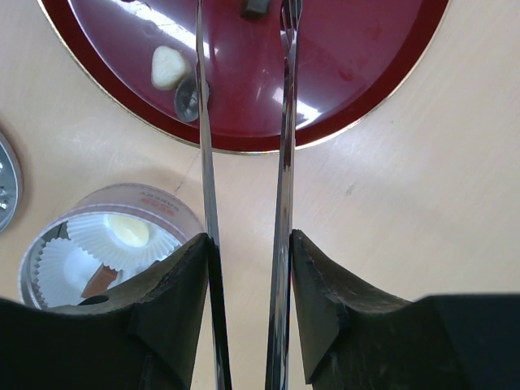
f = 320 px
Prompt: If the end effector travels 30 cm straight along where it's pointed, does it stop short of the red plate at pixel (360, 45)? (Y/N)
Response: N.

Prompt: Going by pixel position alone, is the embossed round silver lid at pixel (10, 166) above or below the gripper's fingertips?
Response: Above.

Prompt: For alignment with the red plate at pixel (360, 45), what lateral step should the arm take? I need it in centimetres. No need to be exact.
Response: right: 9

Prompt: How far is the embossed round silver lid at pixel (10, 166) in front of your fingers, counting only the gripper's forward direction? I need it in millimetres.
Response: 106

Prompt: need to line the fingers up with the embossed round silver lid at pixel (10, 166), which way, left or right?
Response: left

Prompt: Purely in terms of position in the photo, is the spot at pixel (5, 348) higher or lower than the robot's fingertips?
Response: Lower.

